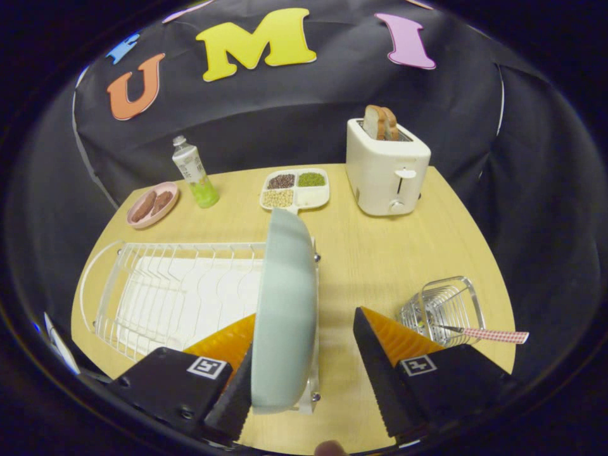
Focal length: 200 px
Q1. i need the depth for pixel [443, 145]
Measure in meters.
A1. ~0.566 meters

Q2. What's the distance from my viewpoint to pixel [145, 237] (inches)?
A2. ~17.2 inches

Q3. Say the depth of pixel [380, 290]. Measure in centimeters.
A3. ~28.1 centimeters

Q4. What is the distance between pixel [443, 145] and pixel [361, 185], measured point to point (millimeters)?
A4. ~516 millimeters

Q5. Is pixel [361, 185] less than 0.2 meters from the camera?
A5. No

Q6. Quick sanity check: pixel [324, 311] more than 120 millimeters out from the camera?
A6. Yes

